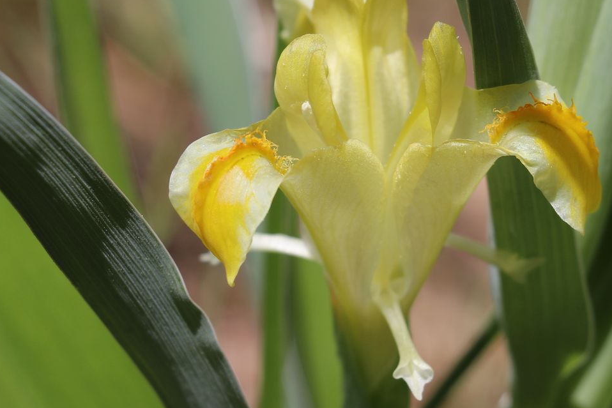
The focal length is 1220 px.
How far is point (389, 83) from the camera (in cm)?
16.8
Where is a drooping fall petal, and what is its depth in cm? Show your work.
Pixel: (226, 190)
Edges: (228, 283), (239, 131)
Span in the image = sqrt((239 - 228)**2 + (283 - 131)**2) = 152 px
Real span ~ 1.8 cm
Distance from the camera = focal length * real span / span in the image = 1220 * 1.8 / 152 = 14.4 cm
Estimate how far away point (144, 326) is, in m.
0.15
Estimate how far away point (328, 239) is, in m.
0.16
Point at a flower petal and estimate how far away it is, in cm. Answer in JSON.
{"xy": [367, 56], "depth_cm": 16.7}
